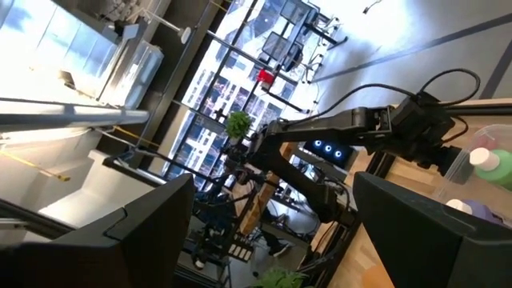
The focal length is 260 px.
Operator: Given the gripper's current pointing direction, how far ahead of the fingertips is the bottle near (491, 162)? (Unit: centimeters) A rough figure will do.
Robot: 23
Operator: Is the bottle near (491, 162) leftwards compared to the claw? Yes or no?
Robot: no
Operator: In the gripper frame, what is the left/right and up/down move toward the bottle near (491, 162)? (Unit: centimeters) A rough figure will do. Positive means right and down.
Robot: [32, 10]
